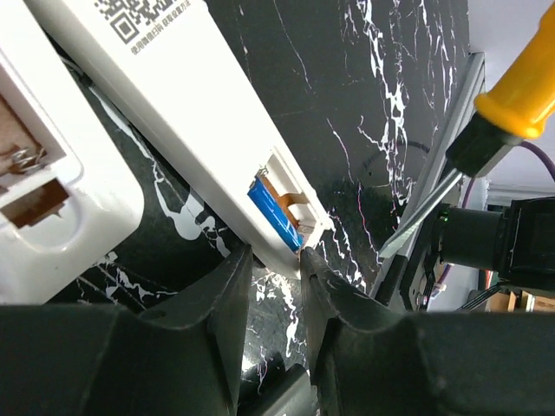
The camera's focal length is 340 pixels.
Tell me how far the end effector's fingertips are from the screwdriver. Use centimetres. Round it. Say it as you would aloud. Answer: ten centimetres
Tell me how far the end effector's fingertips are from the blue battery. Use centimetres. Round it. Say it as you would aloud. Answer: three centimetres
